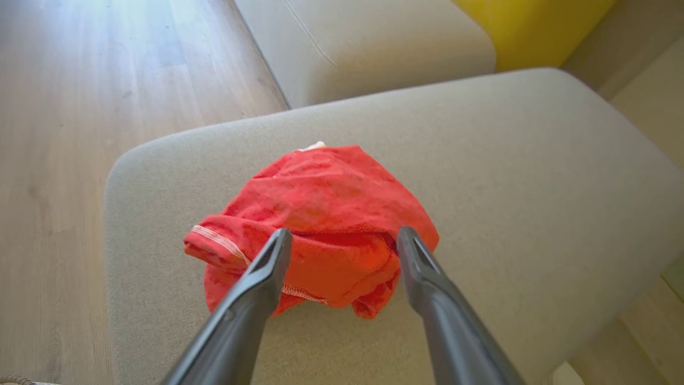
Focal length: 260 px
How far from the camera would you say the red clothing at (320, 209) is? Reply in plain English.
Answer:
The red clothing at (320, 209) is at a depth of 23.9 centimetres.
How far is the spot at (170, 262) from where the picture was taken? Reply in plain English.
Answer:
The distance from the camera to the spot at (170, 262) is 31.2 centimetres.
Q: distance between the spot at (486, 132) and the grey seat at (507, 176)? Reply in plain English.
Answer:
Measured in 3D, the distance from the spot at (486, 132) to the grey seat at (507, 176) is 10.3 centimetres.
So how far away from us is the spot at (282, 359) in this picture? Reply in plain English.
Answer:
Along the camera's viewing axis, the spot at (282, 359) is 26.7 centimetres out.
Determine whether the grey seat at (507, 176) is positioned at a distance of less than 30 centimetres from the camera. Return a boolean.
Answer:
false
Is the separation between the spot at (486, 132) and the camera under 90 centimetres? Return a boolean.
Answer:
true
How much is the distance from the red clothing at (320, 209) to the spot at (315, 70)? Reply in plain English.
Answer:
The actual distance between the red clothing at (320, 209) and the spot at (315, 70) is close to 49.4 centimetres.
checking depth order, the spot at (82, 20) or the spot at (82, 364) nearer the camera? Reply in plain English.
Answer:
For the spot at (82, 20) versus the spot at (82, 364), closer to the camera is the spot at (82, 364).
